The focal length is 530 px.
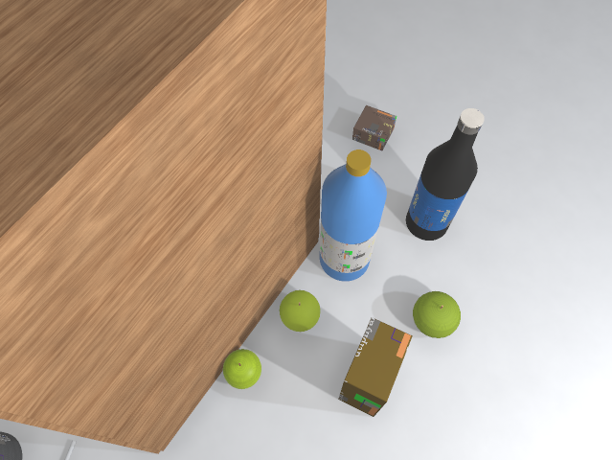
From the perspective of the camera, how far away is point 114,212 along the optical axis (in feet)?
1.193

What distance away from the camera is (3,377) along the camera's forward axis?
0.354 meters

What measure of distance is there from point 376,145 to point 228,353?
1.573ft

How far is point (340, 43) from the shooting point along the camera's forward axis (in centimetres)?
114.9

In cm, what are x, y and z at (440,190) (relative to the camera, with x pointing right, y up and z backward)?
(19.9, 5.9, -78.9)

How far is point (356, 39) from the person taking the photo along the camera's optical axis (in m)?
1.153

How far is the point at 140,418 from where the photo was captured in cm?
63.2

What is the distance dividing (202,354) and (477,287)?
47.5 centimetres

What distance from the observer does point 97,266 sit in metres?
0.381

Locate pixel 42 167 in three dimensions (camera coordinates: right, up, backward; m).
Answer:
(-0.156, 0.037, -0.304)

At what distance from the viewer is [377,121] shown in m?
1.007

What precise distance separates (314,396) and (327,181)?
1.127 ft

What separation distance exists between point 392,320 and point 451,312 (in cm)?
10.3

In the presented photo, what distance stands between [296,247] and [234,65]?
1.533 feet

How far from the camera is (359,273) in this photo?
89.4 centimetres

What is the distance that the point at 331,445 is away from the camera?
0.798m

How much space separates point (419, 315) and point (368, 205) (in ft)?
0.772

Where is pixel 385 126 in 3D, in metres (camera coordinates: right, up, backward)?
(0.151, 0.196, -1.001)
